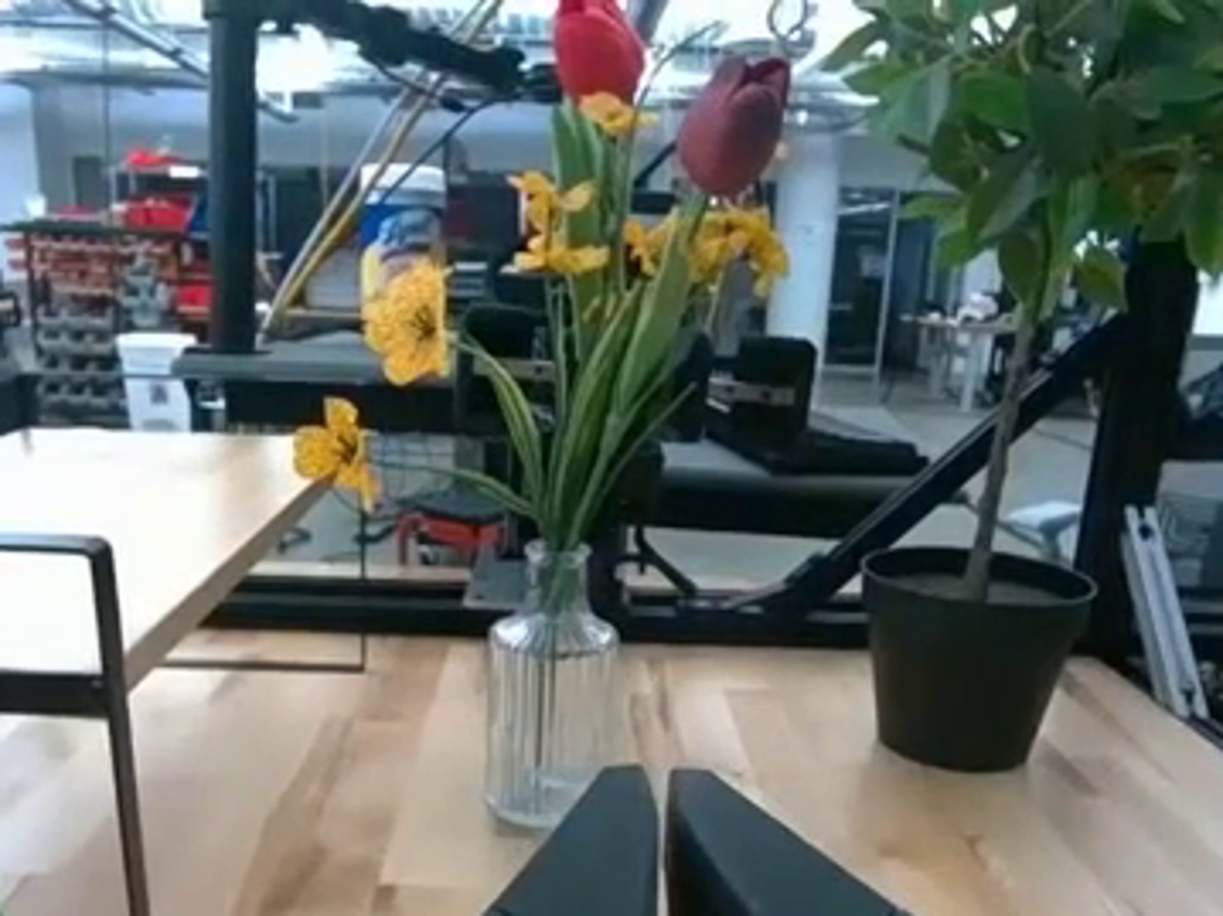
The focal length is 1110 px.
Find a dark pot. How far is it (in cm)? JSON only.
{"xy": [965, 658], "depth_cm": 63.1}
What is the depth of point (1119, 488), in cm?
74.8
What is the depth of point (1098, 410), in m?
0.77
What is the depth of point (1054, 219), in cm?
57.1
